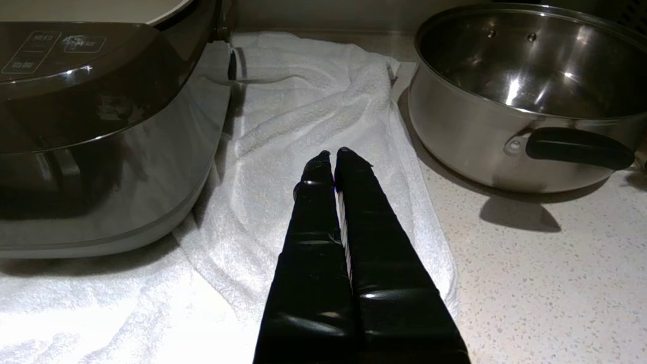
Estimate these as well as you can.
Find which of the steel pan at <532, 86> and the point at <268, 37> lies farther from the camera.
the point at <268, 37>
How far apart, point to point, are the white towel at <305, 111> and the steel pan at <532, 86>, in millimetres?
289 mm
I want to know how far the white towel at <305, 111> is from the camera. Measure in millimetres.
495 mm
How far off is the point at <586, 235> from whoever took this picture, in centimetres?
39.4 cm
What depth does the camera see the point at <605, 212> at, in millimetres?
413 mm
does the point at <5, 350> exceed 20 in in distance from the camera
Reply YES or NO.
NO
